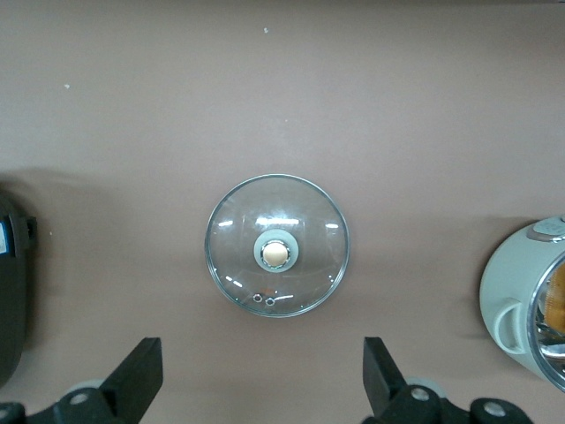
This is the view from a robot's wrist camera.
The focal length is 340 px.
Can you estimate how wide the lid @ (277, 236) actually is, in millimetres? Just the number. Answer: 239
